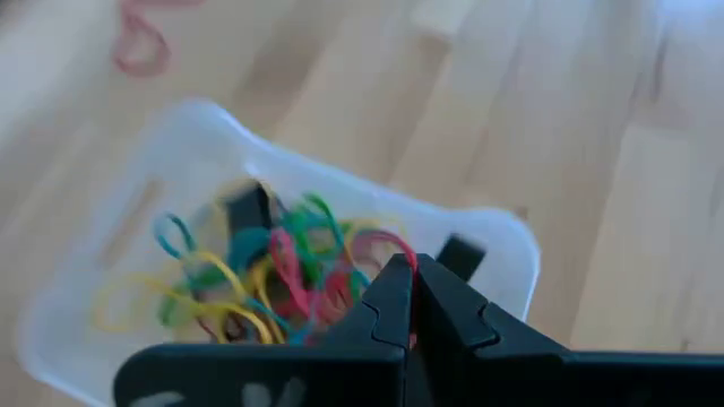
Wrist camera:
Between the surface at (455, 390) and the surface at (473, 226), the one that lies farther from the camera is the surface at (473, 226).
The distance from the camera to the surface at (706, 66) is 27.9 centimetres.
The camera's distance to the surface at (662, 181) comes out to 25.1 centimetres.
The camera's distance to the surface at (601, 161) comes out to 25.7 centimetres.
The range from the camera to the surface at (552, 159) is 25.8 centimetres.
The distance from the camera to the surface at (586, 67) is 28.2 centimetres.
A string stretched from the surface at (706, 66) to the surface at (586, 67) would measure 9.0 centimetres.
